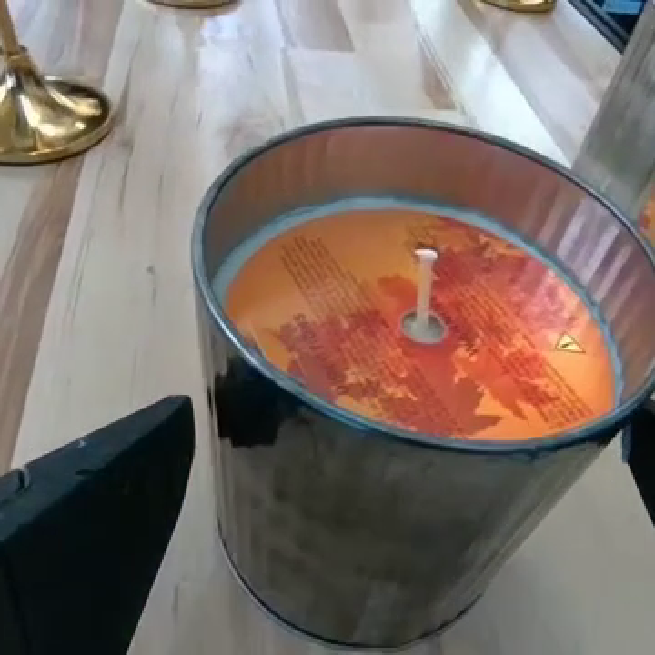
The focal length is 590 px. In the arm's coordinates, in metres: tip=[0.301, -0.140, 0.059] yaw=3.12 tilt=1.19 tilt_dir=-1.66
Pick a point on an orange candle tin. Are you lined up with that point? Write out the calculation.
Orange candle tin: pixel (426, 364)
Going straight down, the gripper lands at: (411, 436)
Gap right in the image ≈ 0.000 m
Gap up in the image ≈ 0.003 m
Image right, in the arm's axes = (cos(yaw), sin(yaw)) = (cos(3.12), sin(3.12)) = (-1.000, 0.022)
Image up, in the arm's axes = (-sin(yaw), cos(yaw)) = (-0.022, -1.000)
Move = gap right · image right + gap up · image up = 0.000 · (-1.000, 0.022) + 0.003 · (-0.022, -1.000) = (0.000, -0.003) m
Target = tip + move = (0.301, -0.140) + (0.000, -0.003) = (0.301, -0.143) m
Distance to move = √(0.000² + (-0.003)²) = 0.003 m
Lined up (within 0.02 m)? 0.003 < 0.02, so yes
